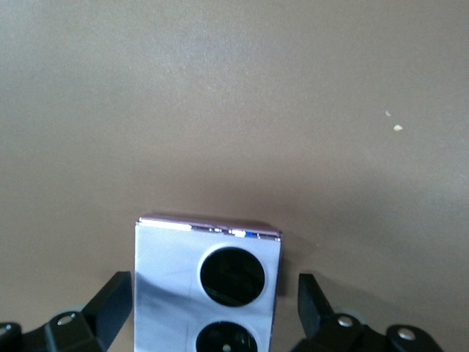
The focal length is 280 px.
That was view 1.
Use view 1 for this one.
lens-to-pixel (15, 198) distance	0.165m
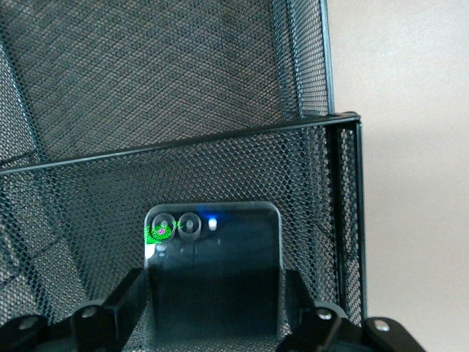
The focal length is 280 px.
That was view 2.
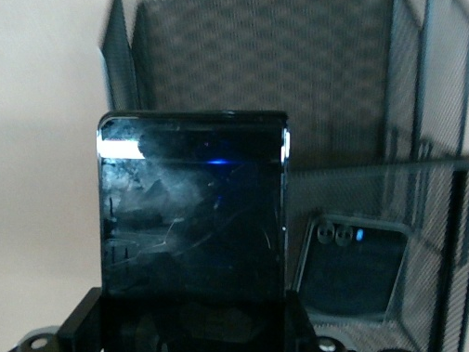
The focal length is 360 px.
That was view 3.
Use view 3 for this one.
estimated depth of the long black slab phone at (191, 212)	0.133m
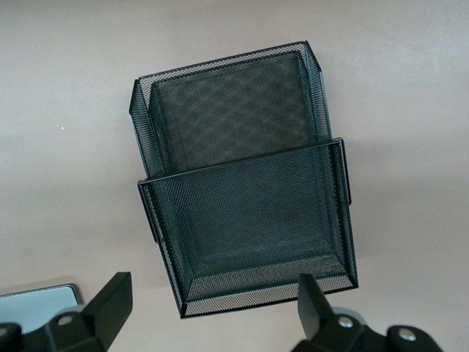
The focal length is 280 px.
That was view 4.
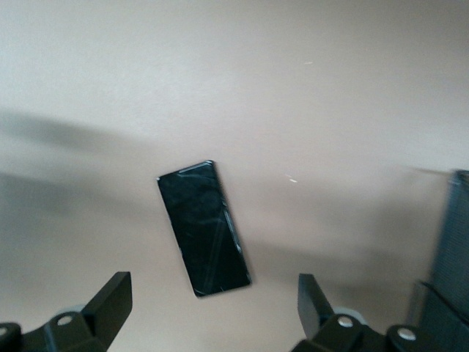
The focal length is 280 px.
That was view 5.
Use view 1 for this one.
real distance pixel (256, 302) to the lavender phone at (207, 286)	0.026m
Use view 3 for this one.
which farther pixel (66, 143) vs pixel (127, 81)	pixel (66, 143)
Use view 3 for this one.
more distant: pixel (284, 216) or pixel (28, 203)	pixel (28, 203)
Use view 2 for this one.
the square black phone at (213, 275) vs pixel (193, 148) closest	the square black phone at (213, 275)
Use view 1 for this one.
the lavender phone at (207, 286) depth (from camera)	0.141m
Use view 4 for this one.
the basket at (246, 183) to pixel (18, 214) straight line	0.429m
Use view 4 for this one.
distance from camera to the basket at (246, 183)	0.492m
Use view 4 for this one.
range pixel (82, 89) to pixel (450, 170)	0.646m
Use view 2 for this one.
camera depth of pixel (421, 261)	0.333m
